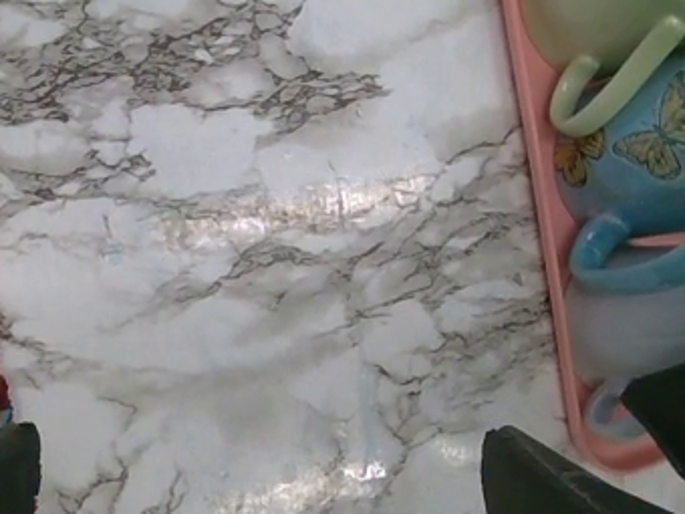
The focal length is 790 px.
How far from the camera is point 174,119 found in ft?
1.151

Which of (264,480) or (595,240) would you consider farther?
(595,240)

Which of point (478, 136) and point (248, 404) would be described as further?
point (478, 136)

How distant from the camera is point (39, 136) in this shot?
327 mm

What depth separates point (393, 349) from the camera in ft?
1.276

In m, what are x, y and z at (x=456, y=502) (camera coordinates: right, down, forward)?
(0.058, 0.126, 0.398)

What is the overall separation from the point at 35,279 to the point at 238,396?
10.3 centimetres

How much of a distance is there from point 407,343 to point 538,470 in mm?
275

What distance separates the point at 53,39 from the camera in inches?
13.07

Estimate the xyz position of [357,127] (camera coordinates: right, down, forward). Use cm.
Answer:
(0.7, -6.1, 38.8)

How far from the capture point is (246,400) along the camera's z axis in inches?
14.02

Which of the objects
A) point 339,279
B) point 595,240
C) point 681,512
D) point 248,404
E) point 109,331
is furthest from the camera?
point 681,512

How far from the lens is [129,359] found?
1.101 feet

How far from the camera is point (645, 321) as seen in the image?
38.4 cm

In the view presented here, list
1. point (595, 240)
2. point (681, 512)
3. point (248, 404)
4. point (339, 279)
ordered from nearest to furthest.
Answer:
point (248, 404) < point (339, 279) < point (595, 240) < point (681, 512)

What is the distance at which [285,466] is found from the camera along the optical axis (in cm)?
36.2

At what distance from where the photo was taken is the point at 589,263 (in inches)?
15.92

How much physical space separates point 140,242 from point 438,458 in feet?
0.599

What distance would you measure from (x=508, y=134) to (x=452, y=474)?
17.8 cm

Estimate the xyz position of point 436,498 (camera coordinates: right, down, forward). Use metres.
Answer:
(0.047, 0.123, 0.394)

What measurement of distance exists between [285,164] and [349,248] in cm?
5.0

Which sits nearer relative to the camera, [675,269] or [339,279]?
[675,269]

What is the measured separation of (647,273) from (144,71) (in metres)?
0.238
